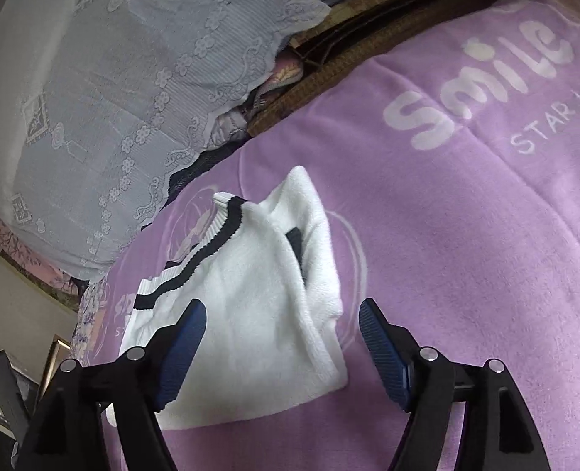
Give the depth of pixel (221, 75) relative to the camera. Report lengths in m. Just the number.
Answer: 0.416
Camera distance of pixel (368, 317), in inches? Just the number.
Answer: 4.0
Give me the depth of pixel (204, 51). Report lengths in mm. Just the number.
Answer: 379
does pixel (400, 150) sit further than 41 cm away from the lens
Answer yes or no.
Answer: no
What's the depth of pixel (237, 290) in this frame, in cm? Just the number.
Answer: 20.7
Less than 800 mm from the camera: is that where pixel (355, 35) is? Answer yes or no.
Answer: yes
